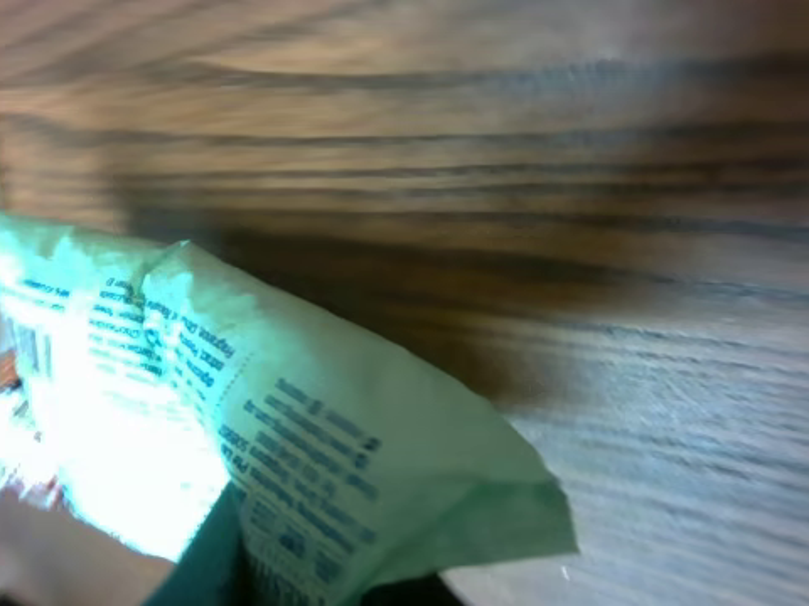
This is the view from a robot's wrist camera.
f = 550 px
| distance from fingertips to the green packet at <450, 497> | 35 mm |
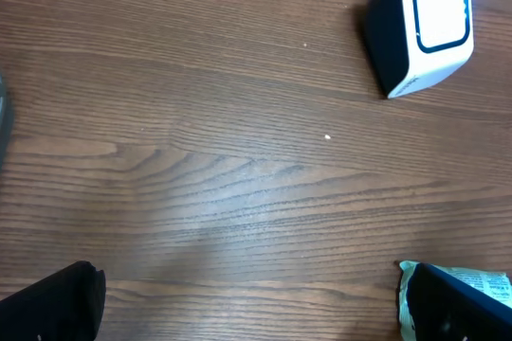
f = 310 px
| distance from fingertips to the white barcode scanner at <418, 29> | 321 mm |
